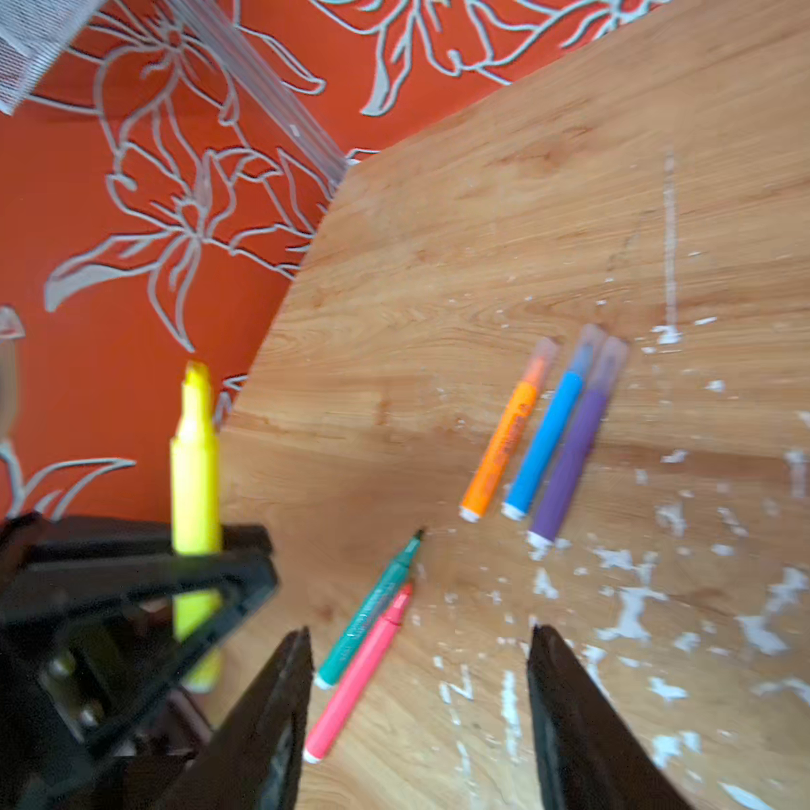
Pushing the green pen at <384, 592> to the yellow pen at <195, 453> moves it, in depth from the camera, closer
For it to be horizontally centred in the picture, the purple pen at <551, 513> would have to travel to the left.
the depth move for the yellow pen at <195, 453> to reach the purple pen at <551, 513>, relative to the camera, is farther
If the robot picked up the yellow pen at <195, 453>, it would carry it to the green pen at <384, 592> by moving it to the right in the frame.
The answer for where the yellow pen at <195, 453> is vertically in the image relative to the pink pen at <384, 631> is up.
